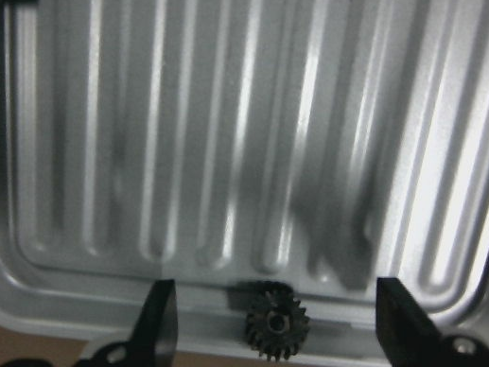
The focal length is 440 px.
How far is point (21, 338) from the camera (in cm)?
17.2
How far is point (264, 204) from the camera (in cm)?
15.5
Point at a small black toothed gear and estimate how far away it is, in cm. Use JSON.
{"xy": [276, 328], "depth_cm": 15.2}
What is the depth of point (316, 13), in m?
0.139
